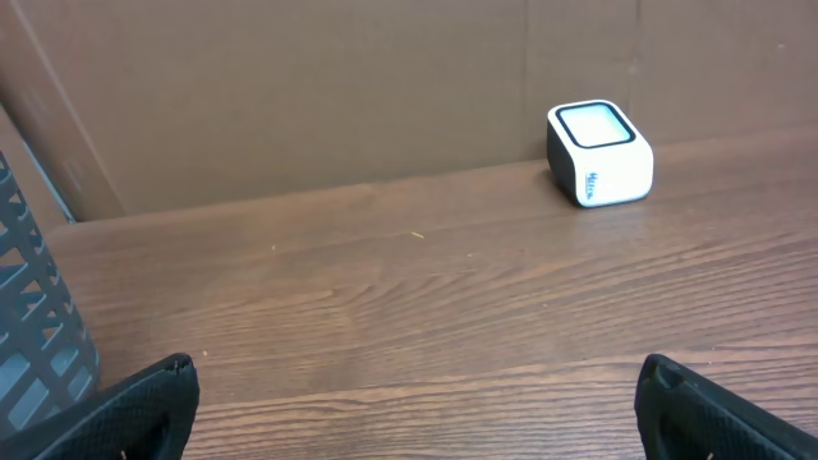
Quick one: is the grey plastic basket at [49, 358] leftward of the tool tip? Answer: Yes
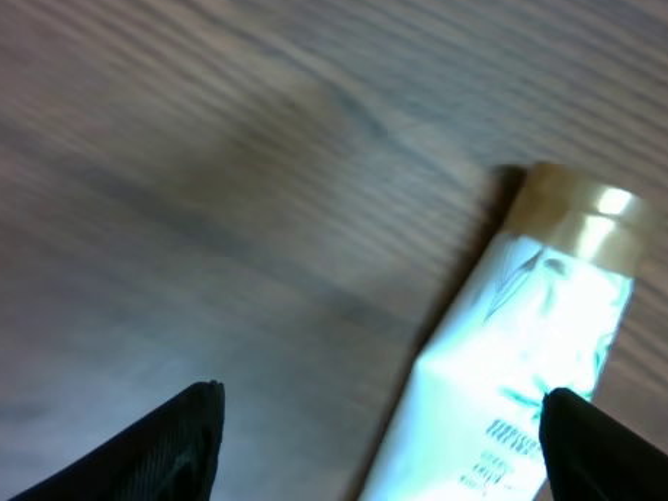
Quick one: is the tube leftward of the tool tip? Answer: No
